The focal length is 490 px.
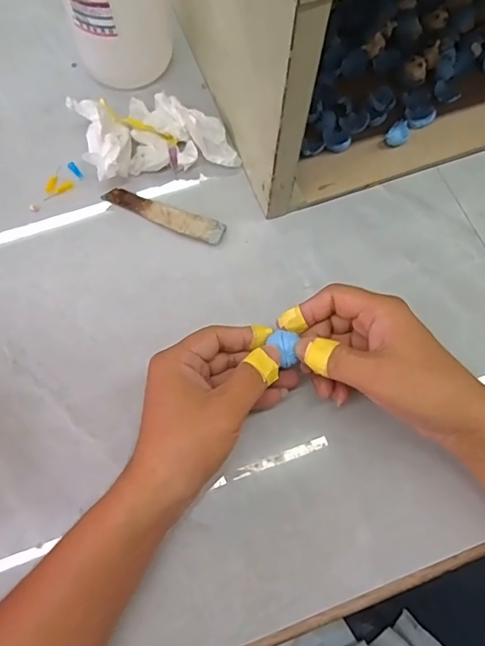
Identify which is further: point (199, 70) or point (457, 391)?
point (199, 70)

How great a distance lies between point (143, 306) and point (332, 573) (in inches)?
10.00

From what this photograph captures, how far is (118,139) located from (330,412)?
0.975ft

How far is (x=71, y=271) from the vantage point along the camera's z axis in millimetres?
432

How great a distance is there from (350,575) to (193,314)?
233 mm

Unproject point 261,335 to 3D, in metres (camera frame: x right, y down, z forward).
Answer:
(0.014, 0.009, 0.365)

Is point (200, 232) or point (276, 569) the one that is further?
point (200, 232)

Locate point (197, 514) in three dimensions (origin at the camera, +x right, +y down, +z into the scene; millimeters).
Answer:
(-33, 143, 370)

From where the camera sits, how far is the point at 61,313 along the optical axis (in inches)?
16.55

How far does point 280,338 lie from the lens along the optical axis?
357 millimetres

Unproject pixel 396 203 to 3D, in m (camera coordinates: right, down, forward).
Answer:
(0.143, -0.112, 0.460)

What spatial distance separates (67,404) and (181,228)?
0.588ft

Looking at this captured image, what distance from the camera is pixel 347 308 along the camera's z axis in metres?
0.350

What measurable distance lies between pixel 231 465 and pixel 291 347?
107 mm

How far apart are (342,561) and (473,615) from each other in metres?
0.210

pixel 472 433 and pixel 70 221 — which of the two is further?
pixel 70 221

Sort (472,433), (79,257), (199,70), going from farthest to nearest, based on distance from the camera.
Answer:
(199,70) → (79,257) → (472,433)

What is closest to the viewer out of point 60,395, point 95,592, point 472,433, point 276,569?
point 95,592

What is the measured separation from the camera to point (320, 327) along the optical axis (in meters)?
0.372

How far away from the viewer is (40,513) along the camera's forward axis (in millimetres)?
368

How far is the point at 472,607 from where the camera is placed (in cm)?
47.3

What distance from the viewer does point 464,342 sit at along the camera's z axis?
1.384ft

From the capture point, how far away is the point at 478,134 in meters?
0.471
